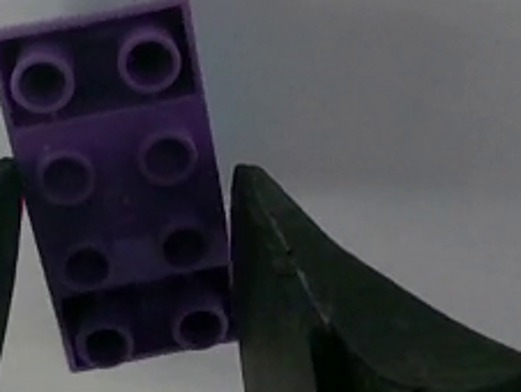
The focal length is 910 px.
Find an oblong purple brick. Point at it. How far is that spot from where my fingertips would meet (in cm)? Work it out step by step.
Where the fingertips would meet: pixel (121, 184), depth ≈ 14.9 cm
Oblong purple brick: pixel (95, 88), depth ≈ 14.0 cm
Ahead = object depth - fingertip depth = 14.0 - 14.9 = -0.9 cm
Right of the fingertips ≈ -0.4 cm
Down from the fingertips ≈ -1.6 cm
Total distance = √(ahead² + right² + down²) = √((-0.9)² + (-0.4)² + (-1.6)²) = 1.9 cm
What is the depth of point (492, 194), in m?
0.19
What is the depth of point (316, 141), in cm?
18.4
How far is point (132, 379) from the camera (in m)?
0.20
